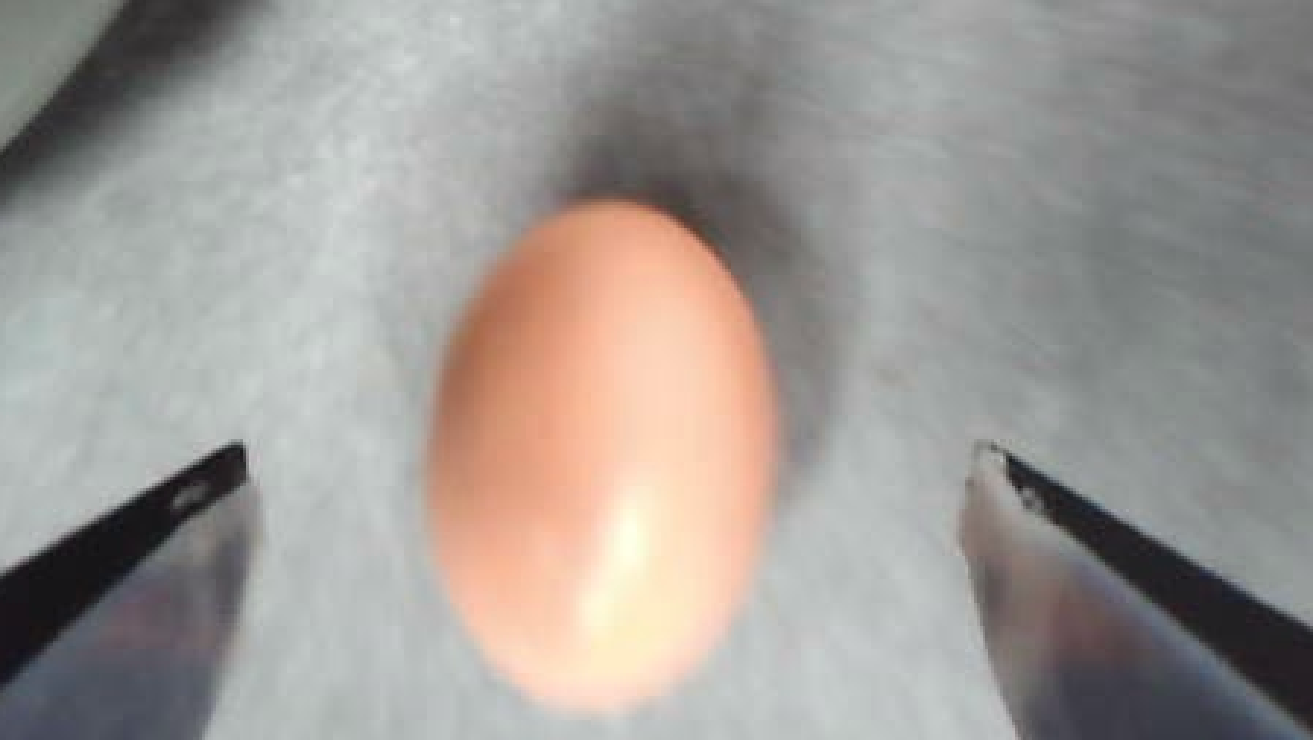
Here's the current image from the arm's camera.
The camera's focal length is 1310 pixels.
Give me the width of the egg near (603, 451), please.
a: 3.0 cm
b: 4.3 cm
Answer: b
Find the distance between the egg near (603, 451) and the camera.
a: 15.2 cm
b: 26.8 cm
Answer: a
